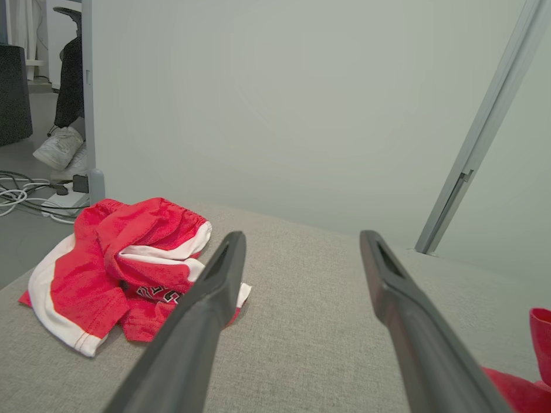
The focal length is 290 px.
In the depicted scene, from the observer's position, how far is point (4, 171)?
1.311 metres

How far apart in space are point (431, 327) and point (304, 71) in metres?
0.702

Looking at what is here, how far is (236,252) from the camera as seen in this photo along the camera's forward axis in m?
0.096

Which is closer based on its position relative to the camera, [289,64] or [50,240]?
[289,64]

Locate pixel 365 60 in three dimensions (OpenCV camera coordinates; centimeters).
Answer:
(20.4, -33.2, 64.1)

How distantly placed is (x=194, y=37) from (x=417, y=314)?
0.777m

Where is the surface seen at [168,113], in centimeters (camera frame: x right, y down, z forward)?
(-26.7, -23.5, 76.7)

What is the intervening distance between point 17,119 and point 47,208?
434mm

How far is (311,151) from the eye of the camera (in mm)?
738

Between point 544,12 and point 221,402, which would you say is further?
point 544,12

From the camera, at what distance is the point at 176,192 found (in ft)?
2.734

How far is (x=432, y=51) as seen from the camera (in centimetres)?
60.9

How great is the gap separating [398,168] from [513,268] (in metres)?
0.475

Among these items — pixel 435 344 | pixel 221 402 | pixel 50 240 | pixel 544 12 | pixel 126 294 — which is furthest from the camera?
pixel 50 240

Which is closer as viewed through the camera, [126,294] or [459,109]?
[126,294]

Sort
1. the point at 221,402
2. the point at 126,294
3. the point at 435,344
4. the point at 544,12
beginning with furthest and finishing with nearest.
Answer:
the point at 544,12 → the point at 126,294 → the point at 221,402 → the point at 435,344

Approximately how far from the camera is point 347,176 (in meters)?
0.745

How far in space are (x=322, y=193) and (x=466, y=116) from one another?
15.74 inches

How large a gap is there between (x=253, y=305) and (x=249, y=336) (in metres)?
0.039

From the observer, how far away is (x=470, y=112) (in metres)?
0.637

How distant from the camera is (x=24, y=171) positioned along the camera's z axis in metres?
1.348

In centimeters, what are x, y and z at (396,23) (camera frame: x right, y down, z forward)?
(26.2, -39.9, 60.4)

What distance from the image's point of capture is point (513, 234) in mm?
718
